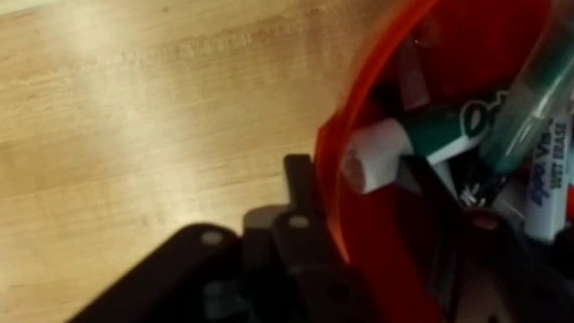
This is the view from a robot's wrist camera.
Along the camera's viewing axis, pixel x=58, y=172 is 10.3 inches out.
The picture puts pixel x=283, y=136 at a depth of 9.8 inches.
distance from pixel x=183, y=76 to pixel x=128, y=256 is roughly 3.7 inches
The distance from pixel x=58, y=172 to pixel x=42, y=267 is 2.1 inches.
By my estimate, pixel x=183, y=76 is 9.5 inches from the camera.
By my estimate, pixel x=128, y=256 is 10.9 inches from the camera.
